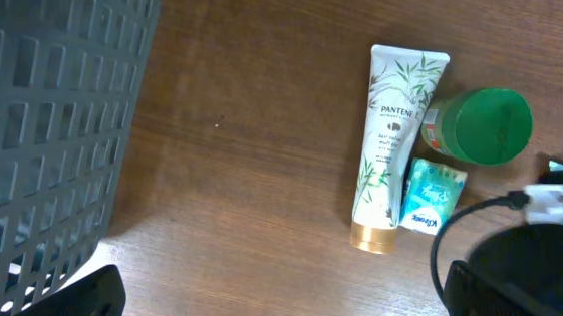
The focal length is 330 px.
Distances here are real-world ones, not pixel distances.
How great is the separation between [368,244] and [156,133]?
265 mm

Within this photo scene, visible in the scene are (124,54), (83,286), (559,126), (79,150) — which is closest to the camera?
(83,286)

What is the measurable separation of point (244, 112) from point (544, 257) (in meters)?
0.288

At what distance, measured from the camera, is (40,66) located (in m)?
0.191

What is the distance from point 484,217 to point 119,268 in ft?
1.436

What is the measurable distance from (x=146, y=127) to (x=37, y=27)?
0.200m

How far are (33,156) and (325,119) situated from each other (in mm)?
261

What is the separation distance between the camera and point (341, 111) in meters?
0.360

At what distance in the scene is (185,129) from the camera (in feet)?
1.224

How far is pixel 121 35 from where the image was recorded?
0.276 meters

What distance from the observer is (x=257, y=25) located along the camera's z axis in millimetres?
354

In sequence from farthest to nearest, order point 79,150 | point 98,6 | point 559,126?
point 559,126, point 79,150, point 98,6

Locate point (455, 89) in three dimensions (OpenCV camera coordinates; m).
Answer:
(0.187, -0.074, 0.348)

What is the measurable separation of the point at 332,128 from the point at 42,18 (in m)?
0.265

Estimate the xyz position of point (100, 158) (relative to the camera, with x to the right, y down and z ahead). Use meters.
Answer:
(-0.173, 0.000, 0.314)

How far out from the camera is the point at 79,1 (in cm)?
20.8

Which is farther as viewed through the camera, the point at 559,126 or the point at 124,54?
the point at 559,126

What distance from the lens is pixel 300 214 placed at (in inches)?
14.86

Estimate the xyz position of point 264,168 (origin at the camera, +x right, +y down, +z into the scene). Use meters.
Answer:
(-0.019, 0.012, 0.373)

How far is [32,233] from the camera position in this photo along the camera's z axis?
0.767 feet

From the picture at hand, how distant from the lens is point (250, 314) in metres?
0.397

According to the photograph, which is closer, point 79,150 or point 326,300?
point 79,150
